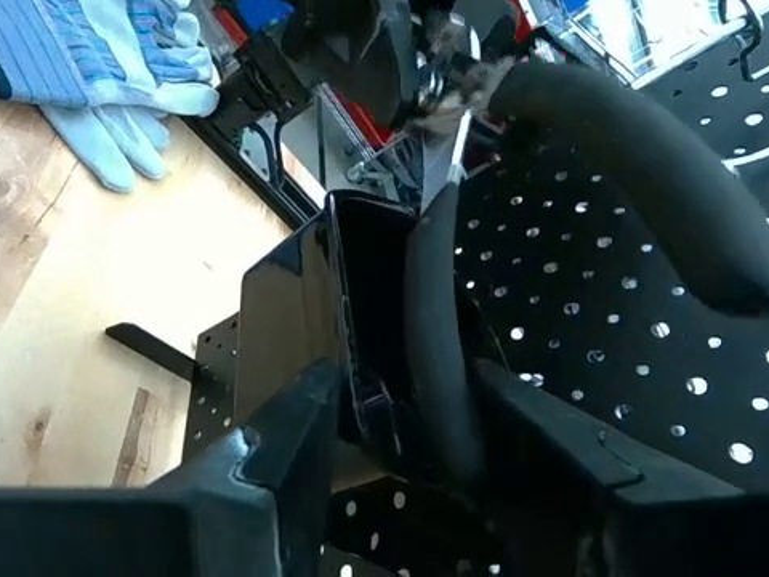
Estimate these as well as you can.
The left/right gap between the gripper fingers and the black handles @ column 433, row 353 measures 4 mm right.
In the gripper's frame, the black handles @ column 433, row 353 sits relative to its pointing line, up or down, at 13 mm up.
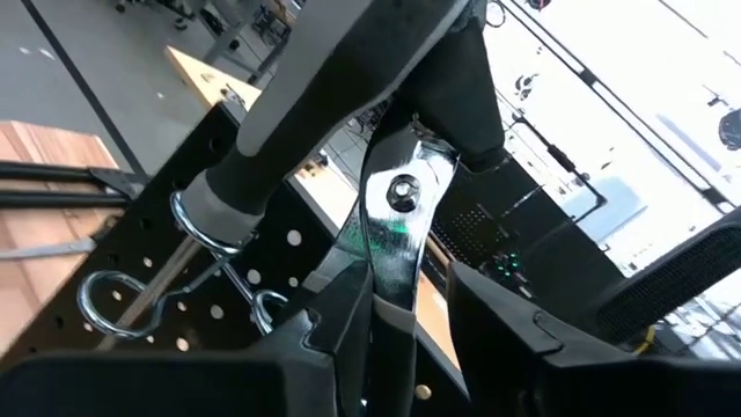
The left/right gap between the gripper fingers and the pliers @ column 394, row 232 measures 4 mm left.
In the gripper's frame, the pliers @ column 394, row 232 sits relative to its pointing line, up or down, at 9 mm up.
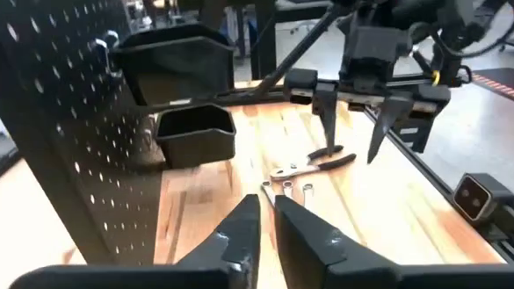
The left/right gap between the gripper fingers and the pliers @ column 336, row 163 measures 135 mm right.
